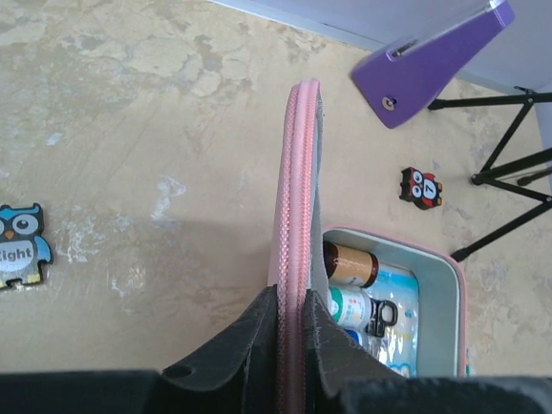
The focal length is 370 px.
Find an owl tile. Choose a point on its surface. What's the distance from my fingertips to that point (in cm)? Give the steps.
Where the fingertips would meet: pixel (291, 293), depth ≈ 14.8 cm
Owl tile: pixel (24, 248), depth ≈ 31.0 cm
Forward = object depth - fingertip depth = 31.0 - 14.8 = 16.2 cm
Right of the fingertips ≈ -23.4 cm
Down from the fingertips ≈ -1.0 cm
Total distance = sqrt(forward^2 + right^2 + down^2) = sqrt(16.2^2 + (-23.4)^2 + (-1.0)^2) = 28.5 cm
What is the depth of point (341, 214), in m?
0.497
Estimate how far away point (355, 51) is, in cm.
56.7
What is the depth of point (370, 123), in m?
0.553
